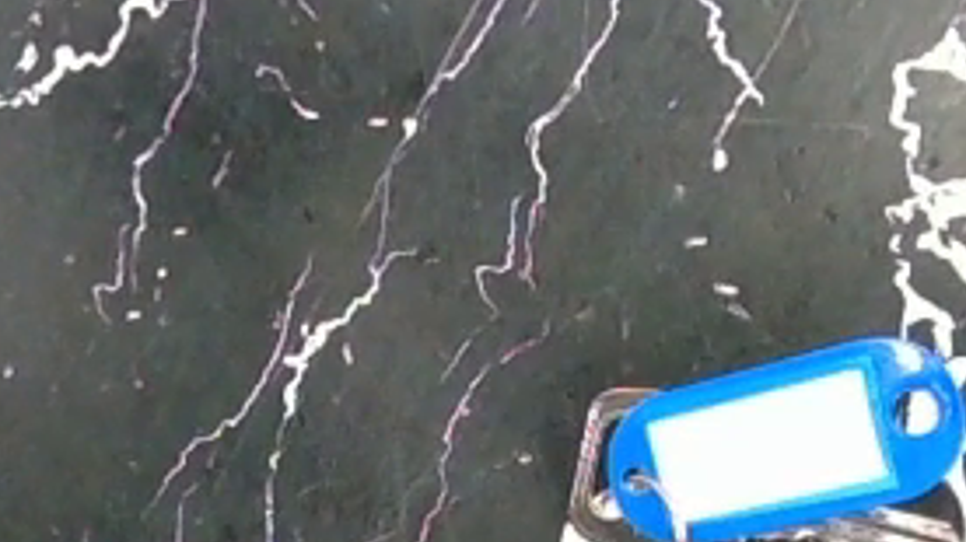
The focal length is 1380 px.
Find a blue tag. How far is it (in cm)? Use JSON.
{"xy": [852, 428], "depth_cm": 18.1}
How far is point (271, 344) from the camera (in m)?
0.22
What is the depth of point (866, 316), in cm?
18.2
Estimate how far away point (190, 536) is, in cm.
22.9
